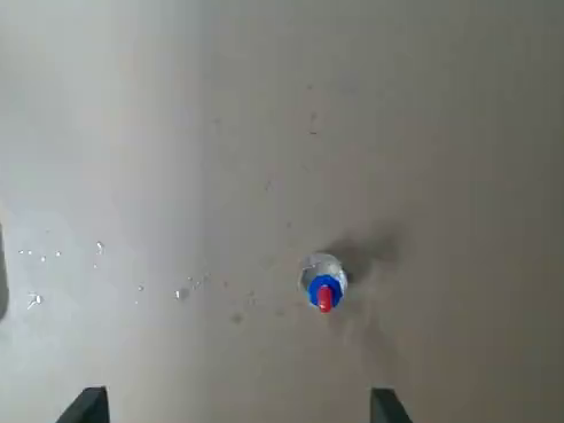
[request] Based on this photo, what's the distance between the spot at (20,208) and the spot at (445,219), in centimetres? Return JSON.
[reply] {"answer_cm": 54.6}
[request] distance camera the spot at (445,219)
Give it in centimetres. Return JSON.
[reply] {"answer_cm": 56.2}
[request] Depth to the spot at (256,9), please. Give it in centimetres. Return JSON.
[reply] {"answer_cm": 54.6}
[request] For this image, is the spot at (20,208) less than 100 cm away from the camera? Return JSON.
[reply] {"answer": true}
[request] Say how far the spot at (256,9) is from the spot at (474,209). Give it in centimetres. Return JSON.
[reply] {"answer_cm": 36.2}
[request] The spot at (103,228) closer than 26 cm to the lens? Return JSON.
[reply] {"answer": false}
